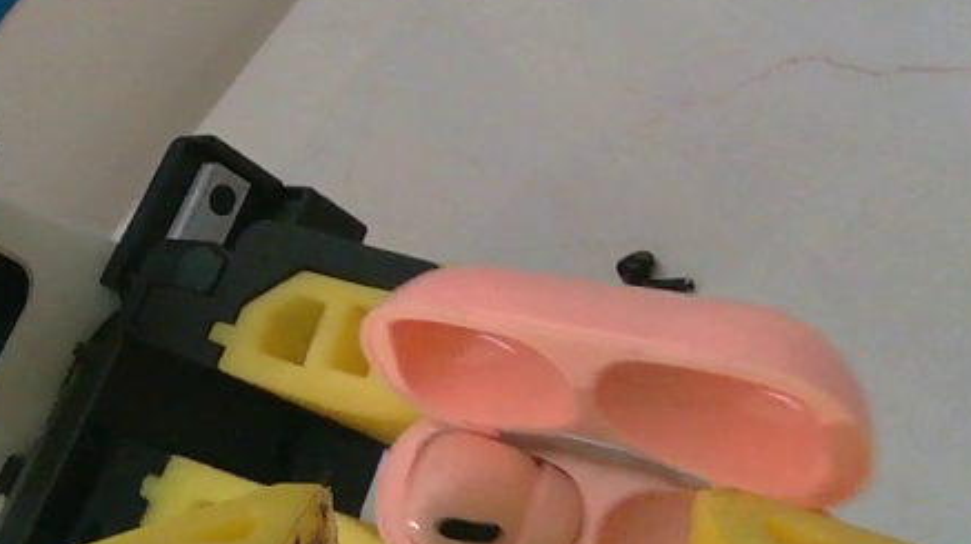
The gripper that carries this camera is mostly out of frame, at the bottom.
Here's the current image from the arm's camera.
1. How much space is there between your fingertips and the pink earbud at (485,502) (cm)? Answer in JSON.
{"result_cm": 0.8}
